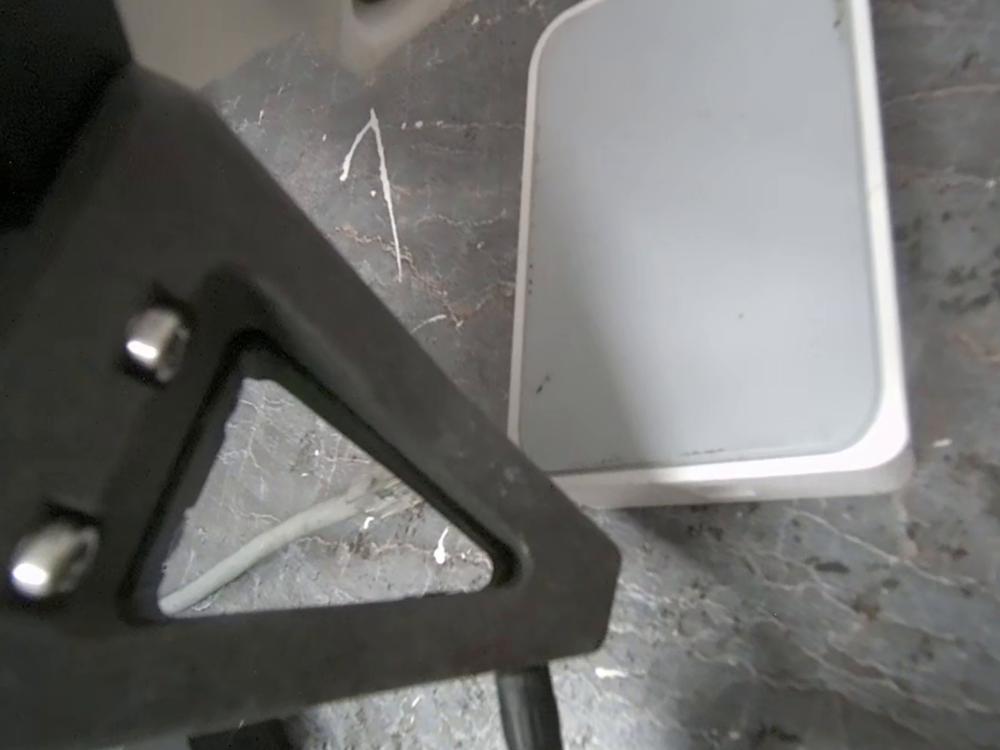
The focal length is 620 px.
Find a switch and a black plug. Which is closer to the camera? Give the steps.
Switch: at (704, 211), depth ≈ 11.0 cm
Black plug: at (530, 741), depth ≈ 8.8 cm
Compare the depths: 8.8 < 11.0
Answer: black plug
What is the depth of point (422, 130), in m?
0.197
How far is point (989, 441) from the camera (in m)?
0.099
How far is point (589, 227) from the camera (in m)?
0.123
